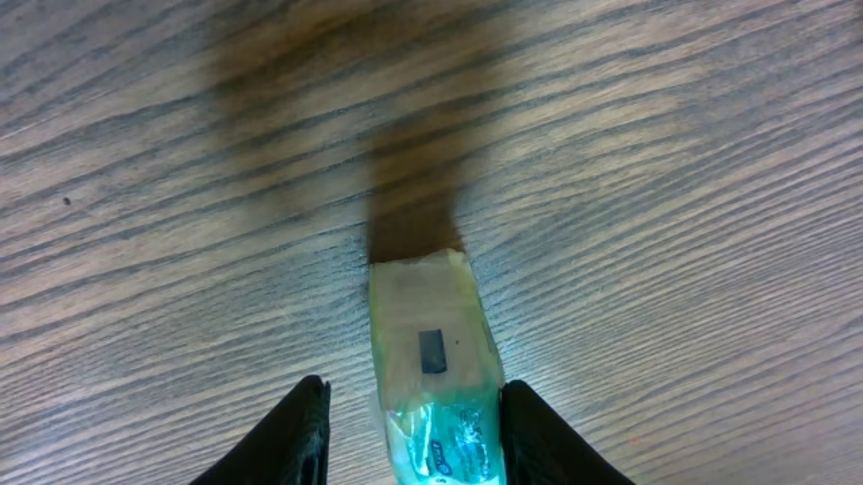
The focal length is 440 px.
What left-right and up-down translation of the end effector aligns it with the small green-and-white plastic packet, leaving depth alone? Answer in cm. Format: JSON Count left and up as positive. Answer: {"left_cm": -0.3, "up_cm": 0.7}
